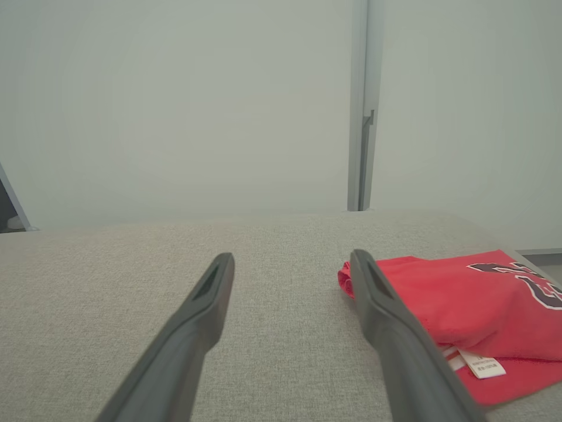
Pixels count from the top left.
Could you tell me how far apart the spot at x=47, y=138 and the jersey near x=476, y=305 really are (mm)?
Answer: 1012 mm
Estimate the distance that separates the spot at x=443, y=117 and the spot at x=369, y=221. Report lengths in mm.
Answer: 465 mm
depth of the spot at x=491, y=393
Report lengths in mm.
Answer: 186 mm
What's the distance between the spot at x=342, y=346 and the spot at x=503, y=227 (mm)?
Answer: 908 mm
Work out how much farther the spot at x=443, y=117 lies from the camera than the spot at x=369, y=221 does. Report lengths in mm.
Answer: 273 mm
